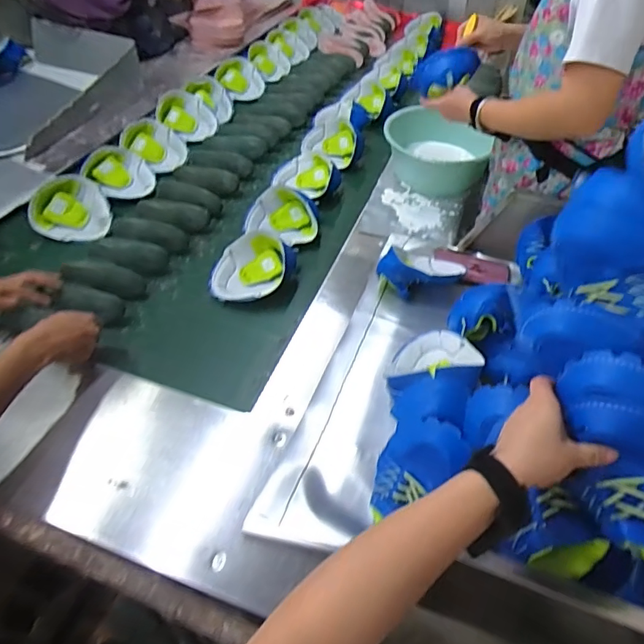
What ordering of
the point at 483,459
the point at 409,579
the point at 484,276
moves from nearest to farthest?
the point at 409,579
the point at 483,459
the point at 484,276

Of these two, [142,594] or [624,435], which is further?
[142,594]

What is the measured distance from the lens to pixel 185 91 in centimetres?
139.5

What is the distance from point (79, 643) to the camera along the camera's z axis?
3.878 feet

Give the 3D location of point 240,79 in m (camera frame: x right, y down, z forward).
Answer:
(-0.265, -0.804, 1.526)

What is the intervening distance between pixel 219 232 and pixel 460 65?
666 millimetres

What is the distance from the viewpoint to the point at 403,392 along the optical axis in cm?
70.5

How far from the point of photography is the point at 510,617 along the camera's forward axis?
1144mm

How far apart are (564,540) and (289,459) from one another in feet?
1.296

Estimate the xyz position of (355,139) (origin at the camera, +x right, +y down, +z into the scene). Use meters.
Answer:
(0.101, -0.535, 1.329)

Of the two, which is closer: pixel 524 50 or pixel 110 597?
pixel 524 50

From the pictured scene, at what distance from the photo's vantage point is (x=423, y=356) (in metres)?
0.835

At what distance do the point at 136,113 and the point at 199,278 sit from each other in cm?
73.6

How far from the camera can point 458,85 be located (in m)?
0.884

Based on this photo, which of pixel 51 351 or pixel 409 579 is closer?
pixel 409 579

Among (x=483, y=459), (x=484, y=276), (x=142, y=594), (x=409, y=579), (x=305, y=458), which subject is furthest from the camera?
(x=484, y=276)

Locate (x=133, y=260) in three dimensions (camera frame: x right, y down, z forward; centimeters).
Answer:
(-40.5, -13.5, 104.7)

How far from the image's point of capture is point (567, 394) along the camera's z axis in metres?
0.439

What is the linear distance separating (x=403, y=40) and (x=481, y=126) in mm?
1251

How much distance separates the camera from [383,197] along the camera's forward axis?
120.1cm

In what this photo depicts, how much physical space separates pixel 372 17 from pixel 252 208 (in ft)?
4.671

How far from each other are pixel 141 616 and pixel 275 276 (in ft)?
3.038

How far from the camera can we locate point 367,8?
1.980m
